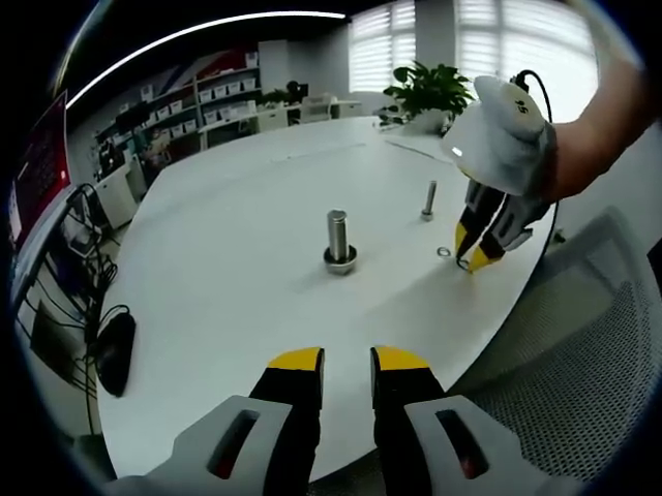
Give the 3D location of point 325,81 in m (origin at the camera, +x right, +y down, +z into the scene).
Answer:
(-0.419, -3.843, 3.834)

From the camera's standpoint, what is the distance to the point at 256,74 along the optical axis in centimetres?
340.7

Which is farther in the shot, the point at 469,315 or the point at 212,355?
the point at 469,315

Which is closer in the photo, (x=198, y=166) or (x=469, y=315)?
(x=469, y=315)

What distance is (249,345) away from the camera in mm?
177

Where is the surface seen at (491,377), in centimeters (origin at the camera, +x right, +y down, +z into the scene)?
(13.2, 11.3, 13.8)

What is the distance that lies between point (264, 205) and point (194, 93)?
17.166ft

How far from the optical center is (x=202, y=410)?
122 millimetres

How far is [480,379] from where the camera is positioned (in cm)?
14.0

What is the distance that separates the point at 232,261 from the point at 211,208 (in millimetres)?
191

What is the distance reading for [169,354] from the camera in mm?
156

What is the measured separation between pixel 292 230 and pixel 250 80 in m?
5.31

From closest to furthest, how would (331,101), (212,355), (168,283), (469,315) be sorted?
(212,355)
(469,315)
(168,283)
(331,101)

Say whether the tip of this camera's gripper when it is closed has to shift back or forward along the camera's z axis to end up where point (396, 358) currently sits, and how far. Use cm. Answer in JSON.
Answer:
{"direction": "back", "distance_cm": 3.2}

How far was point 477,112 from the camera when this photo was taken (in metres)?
0.10

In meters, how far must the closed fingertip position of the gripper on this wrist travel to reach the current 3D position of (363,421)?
0.08

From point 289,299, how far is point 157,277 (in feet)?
0.72

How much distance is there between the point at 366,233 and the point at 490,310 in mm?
187

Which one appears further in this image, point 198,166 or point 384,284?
point 198,166

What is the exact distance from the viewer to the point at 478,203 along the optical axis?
0.635 feet

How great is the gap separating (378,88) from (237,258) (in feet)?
12.76

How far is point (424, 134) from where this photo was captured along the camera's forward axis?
0.81m

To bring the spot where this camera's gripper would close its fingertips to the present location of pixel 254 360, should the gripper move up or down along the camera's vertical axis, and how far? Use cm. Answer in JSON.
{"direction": "down", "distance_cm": 4.6}

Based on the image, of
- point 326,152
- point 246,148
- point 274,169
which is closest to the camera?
point 274,169

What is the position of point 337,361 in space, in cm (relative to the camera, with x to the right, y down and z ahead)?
(-0.5, 9.2, 16.8)

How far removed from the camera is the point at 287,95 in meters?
2.73

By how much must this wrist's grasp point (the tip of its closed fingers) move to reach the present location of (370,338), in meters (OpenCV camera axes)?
(0.026, 0.027, 0.059)
